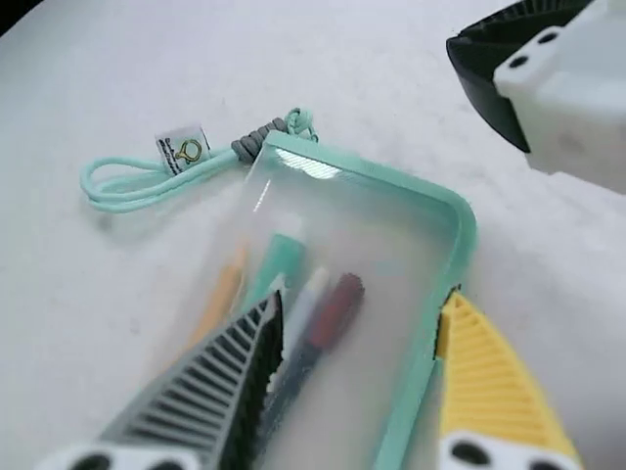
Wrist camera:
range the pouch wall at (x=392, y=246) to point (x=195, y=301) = 11.6 centimeters
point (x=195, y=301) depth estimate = 25.0 centimeters
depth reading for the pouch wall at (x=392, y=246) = 24.7 centimeters
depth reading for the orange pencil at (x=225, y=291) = 24.5 centimeters
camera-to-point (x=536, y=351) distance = 21.7 centimeters
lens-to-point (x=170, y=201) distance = 27.5 centimeters
